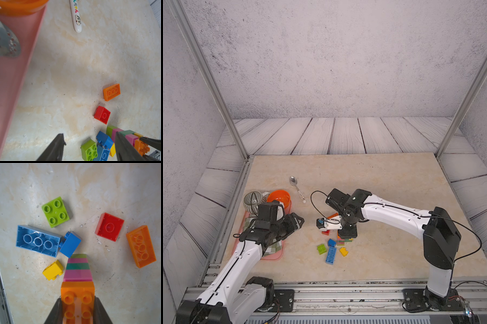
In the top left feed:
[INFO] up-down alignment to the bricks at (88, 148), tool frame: 0.117 meters down
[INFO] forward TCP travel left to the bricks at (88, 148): 0.056 meters
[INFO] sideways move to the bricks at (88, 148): 0.002 meters right
